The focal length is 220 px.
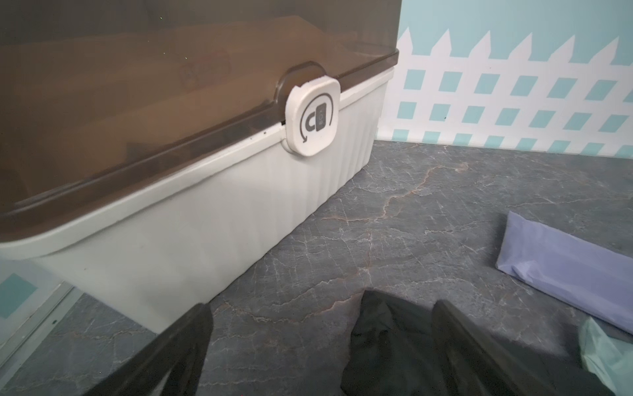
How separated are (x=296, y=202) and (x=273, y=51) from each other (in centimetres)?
12.4

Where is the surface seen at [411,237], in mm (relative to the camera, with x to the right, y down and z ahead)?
(106, 48, 254)

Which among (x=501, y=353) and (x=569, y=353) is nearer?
(x=501, y=353)

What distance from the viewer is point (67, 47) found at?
0.246 ft

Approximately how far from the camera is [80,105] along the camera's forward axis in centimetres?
8.2

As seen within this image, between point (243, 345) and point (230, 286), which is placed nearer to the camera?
point (243, 345)

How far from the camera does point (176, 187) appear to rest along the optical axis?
114 millimetres

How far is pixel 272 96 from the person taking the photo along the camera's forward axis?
14.1cm

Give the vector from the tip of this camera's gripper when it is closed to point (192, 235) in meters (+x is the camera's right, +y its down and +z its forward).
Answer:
(-0.080, -0.025, 0.044)

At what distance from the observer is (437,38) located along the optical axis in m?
0.342

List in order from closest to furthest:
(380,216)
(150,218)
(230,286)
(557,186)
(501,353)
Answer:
1. (501,353)
2. (150,218)
3. (230,286)
4. (380,216)
5. (557,186)

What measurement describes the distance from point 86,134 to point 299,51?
0.117 m

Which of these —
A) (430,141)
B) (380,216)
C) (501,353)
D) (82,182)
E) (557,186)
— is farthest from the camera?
(430,141)

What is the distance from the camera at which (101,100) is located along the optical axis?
85mm

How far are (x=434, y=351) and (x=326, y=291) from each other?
9.2 cm

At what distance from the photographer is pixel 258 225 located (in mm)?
188

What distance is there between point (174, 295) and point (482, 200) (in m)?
0.359

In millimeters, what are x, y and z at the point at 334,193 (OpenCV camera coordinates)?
(19, 1, 288)

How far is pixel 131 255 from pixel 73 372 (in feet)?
0.430

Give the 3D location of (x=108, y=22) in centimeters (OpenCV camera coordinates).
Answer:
(-7.6, -5.7, 8.0)

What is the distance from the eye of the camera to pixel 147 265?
0.415ft

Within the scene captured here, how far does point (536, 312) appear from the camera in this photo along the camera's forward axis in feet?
0.651

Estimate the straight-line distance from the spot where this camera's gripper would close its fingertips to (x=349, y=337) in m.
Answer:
0.108

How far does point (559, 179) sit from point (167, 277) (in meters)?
0.504

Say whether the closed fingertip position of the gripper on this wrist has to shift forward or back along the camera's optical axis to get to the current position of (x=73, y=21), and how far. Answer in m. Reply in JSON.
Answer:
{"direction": "back", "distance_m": 0.022}

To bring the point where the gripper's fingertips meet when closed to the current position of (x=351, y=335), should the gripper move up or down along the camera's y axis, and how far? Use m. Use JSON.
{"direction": "down", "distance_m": 0.057}
